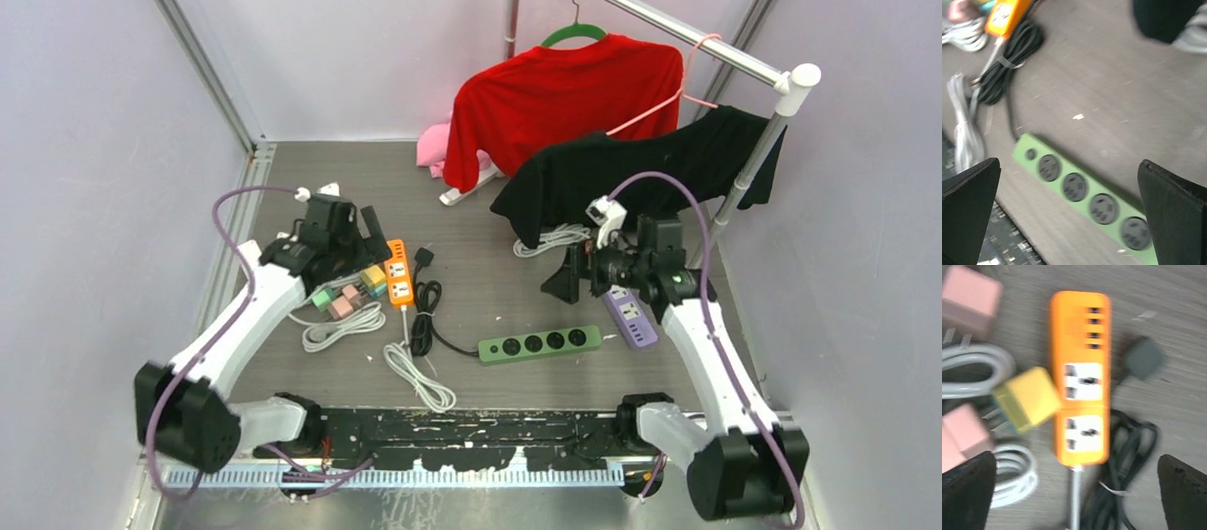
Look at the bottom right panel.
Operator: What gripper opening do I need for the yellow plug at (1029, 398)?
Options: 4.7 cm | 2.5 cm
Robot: 4.7 cm
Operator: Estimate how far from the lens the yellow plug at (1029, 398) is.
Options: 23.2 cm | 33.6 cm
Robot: 23.2 cm
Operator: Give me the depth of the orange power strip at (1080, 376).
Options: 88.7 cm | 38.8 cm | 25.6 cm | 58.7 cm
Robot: 25.6 cm
